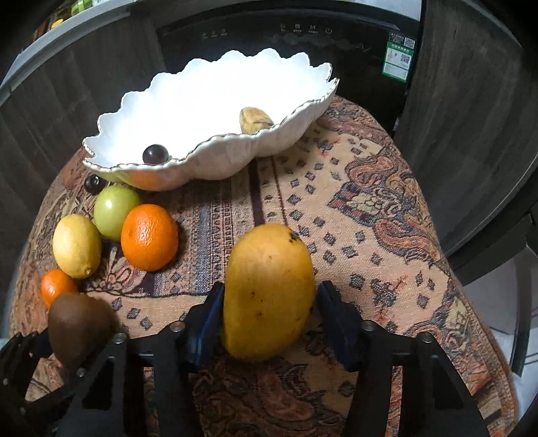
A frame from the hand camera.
- I'm curious how wide the yellow-brown fruit seen at 269,284 is. Roughly is fine. Answer in a sentence.
- Measured across, the yellow-brown fruit seen at 269,284 comes to 2 inches.
- which one closer to camera, the yellow-brown fruit seen at 269,284 or the white scalloped bowl? Answer in a sentence.
- From the camera's viewpoint, the closer of the yellow-brown fruit seen at 269,284 and the white scalloped bowl is the yellow-brown fruit.
- What depth does the camera see the dark plum seen at 155,154 at? Roughly is fine. Answer in a sentence.
- In camera coordinates, the dark plum seen at 155,154 has a depth of 7 inches.
